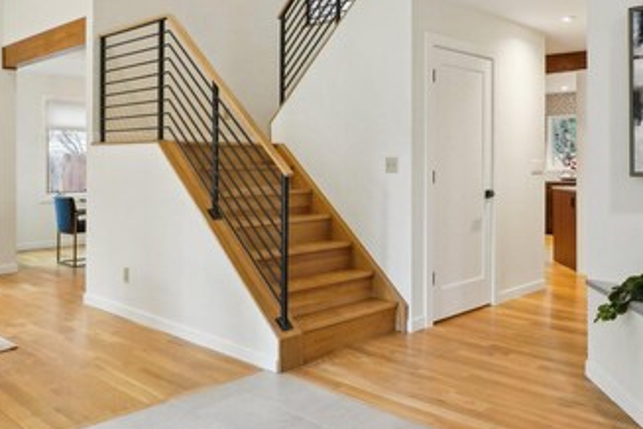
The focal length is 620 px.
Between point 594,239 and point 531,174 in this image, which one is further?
point 531,174

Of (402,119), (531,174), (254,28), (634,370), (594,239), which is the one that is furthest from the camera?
(254,28)

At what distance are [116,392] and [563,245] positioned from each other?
523 centimetres

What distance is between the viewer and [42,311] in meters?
5.61

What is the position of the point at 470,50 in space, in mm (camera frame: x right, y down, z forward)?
(1217, -1334, 4778)

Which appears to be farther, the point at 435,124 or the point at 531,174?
the point at 531,174

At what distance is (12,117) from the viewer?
7.38 metres

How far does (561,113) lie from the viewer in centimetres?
1090

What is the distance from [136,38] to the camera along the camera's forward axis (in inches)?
217

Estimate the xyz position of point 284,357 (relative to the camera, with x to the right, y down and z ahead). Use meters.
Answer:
(-0.20, 0.83, 3.84)

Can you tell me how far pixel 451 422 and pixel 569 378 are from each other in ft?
3.04

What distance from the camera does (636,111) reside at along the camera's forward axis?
314cm

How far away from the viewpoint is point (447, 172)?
15.4ft

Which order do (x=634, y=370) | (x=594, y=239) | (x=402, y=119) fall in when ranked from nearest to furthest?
(x=634, y=370) < (x=594, y=239) < (x=402, y=119)

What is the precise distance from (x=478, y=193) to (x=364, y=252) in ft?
3.49

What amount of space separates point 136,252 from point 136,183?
532 mm

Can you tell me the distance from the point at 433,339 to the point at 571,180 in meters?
6.71

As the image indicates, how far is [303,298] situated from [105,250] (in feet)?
6.48

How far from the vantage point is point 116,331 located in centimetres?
485

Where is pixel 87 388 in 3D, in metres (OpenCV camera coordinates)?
(-1.26, 0.94, 3.76)

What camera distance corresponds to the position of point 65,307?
571 cm

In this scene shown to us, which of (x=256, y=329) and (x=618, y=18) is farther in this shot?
(x=256, y=329)

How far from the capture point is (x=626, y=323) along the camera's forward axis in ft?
9.98
